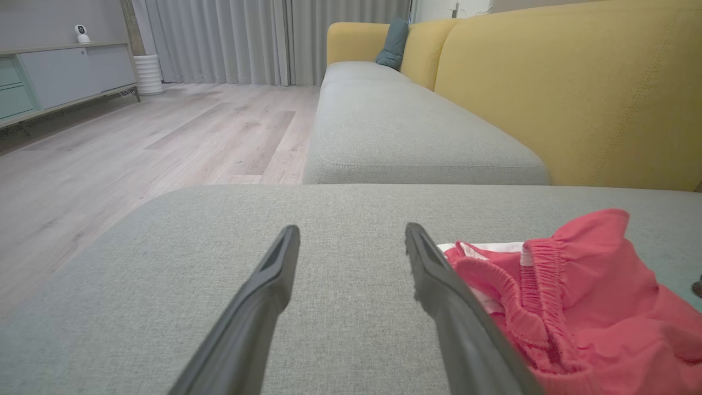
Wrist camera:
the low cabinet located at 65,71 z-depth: 1.7 metres
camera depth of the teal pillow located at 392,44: 2.1 metres
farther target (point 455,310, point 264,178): point 264,178
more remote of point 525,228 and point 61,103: point 61,103
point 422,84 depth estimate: 1.6 metres
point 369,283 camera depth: 0.2 metres
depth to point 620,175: 0.5 metres
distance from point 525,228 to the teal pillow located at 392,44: 2.3 metres
